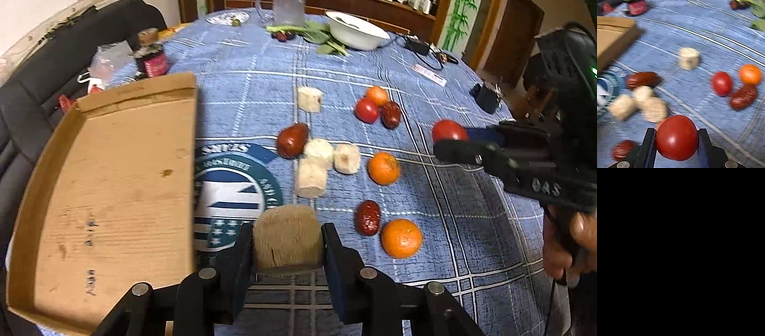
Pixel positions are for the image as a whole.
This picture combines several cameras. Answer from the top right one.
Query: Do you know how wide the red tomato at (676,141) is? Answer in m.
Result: 0.028 m
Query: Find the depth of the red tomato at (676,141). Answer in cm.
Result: 10.4 cm
